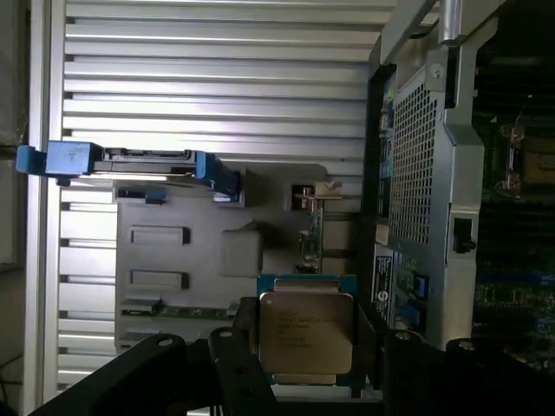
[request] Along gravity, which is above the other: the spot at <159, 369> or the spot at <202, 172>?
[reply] the spot at <159, 369>
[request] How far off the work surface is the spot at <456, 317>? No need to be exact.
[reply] 0.16m
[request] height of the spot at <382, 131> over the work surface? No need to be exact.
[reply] 0.02m
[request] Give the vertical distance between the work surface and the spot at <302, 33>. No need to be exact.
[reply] 0.00m
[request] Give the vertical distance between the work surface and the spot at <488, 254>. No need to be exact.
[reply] 0.00m
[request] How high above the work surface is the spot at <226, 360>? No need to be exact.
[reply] 0.26m
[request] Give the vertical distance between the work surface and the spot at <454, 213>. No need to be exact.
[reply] 0.16m
